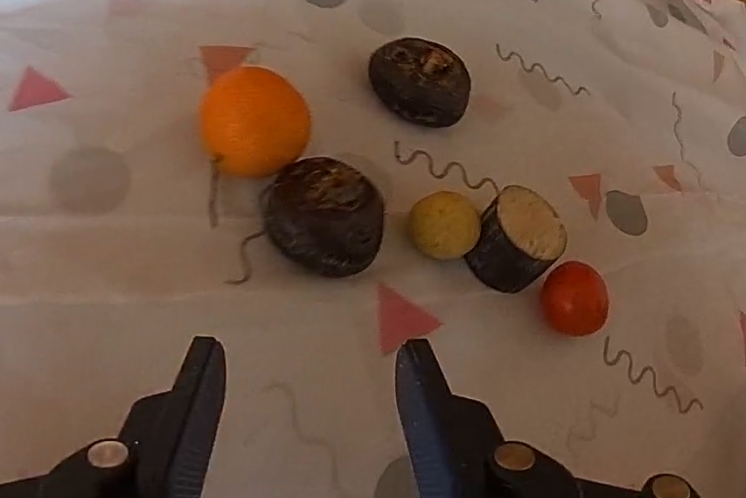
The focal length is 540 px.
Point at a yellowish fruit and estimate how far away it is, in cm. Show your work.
Pixel: (445, 222)
Endpoints: (409, 225), (479, 225)
Size in the image = 479 − 409 = 70 px
Real size ≈ 2.6 cm
Distance from the camera = focal length × real size / size in the image = 540 × 2.6 / 70 = 20.1 cm
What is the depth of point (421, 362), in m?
0.100
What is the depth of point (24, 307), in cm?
14.9
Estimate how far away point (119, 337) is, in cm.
15.4
